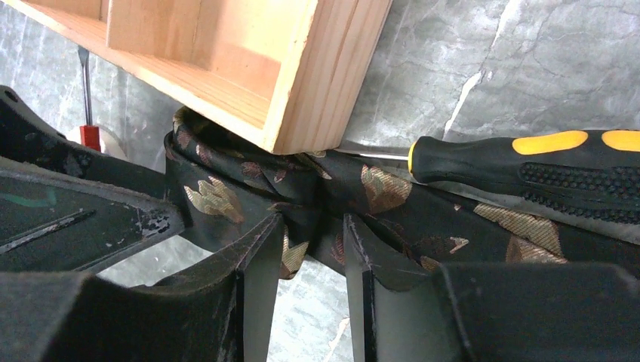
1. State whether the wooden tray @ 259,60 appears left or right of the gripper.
From what I can see, left.
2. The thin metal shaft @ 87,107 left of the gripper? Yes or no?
Yes.
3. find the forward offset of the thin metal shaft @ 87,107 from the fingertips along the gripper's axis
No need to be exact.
About 13 centimeters.
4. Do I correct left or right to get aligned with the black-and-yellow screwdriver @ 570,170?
Easy: right.
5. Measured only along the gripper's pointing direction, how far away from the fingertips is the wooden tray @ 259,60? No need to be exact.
7 centimeters ahead.
